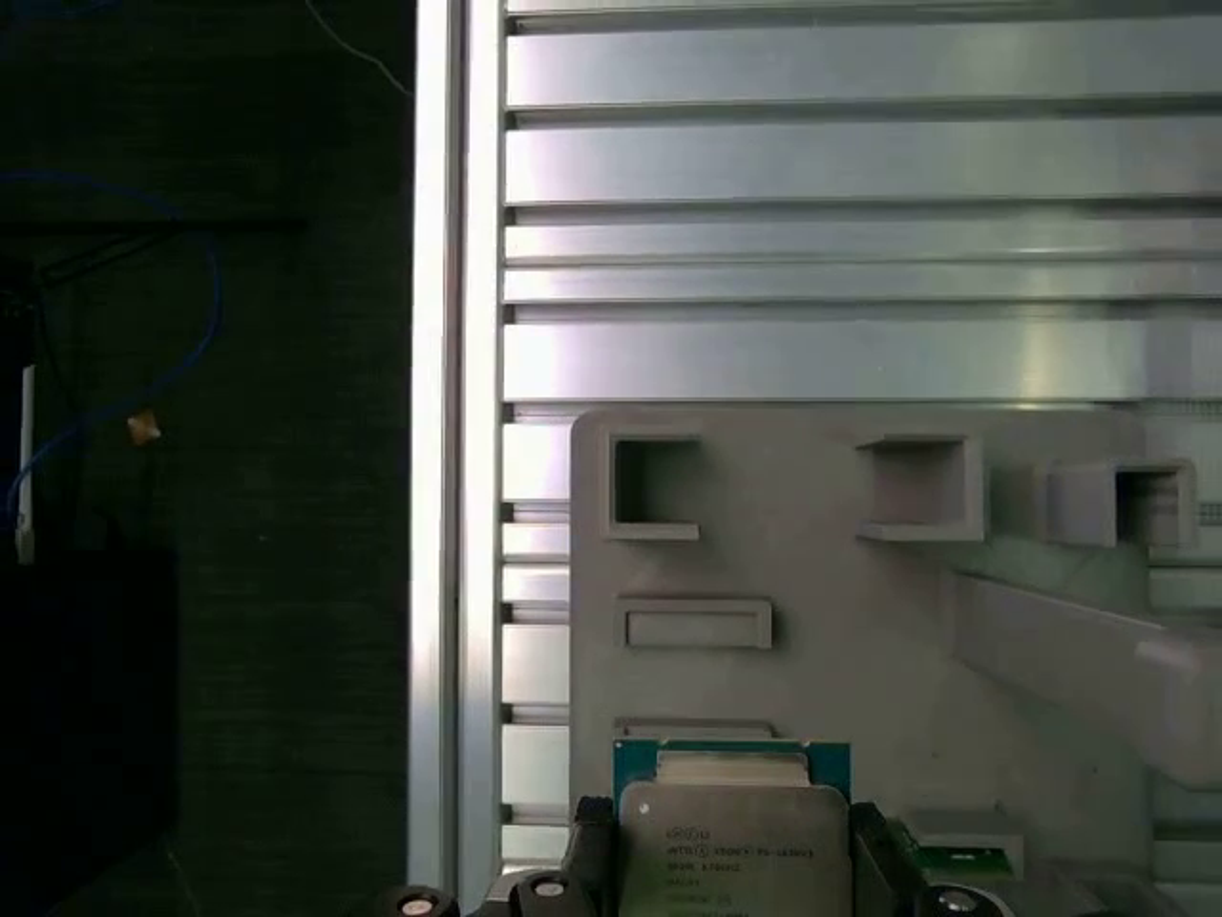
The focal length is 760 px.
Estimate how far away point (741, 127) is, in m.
0.299
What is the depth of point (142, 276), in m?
1.180
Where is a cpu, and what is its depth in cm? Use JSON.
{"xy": [736, 841], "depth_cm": 11.6}
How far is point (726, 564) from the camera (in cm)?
28.8
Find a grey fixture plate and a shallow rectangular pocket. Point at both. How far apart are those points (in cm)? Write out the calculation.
Grey fixture plate: at (820, 631), depth ≈ 28.5 cm
Shallow rectangular pocket: at (695, 623), depth ≈ 27.8 cm
Gap in the image plane ≈ 4.8 cm
Depth gap = 28.5 - 27.8 = 0.7 cm
Straight-line distance = √(gap in the image plane² + depth gap²) = √(4.8² + 0.7²) = 4.9 cm
